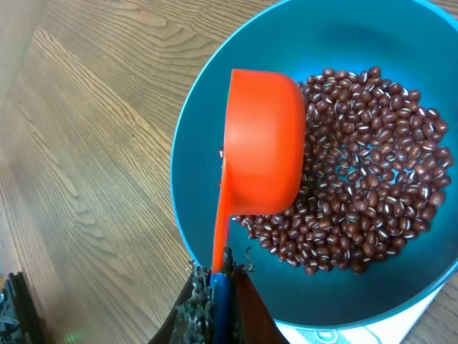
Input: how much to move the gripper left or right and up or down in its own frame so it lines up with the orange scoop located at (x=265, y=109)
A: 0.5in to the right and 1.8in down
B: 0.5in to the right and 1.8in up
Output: B
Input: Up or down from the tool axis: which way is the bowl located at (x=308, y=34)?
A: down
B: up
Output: B
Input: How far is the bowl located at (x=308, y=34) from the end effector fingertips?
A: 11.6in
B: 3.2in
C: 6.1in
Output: C
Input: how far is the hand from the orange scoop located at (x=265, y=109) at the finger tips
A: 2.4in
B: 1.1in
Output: A
